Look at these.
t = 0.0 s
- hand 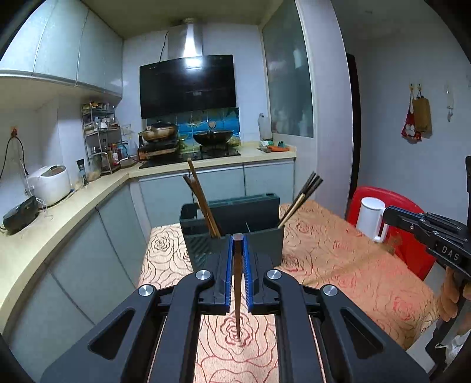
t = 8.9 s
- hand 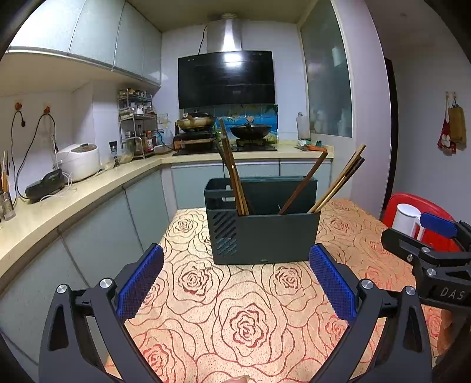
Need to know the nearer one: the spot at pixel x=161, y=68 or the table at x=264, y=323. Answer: The table at x=264, y=323
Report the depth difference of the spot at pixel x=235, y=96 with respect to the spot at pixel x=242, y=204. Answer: 1.080 meters
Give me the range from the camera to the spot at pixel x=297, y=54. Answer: 1.285 meters
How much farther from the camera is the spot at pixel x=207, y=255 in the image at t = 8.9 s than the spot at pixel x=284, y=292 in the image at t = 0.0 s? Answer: 0.320 meters
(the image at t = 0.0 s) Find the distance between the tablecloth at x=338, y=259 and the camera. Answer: 0.392 meters
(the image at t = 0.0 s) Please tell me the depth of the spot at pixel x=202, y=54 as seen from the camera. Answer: 1.289 meters
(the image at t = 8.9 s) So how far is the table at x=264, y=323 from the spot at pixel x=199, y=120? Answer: 1.292 meters
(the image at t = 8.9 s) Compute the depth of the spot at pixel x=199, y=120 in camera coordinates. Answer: 1.234 meters
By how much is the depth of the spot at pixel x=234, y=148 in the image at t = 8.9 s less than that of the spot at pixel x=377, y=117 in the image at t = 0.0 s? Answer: 0.220 meters
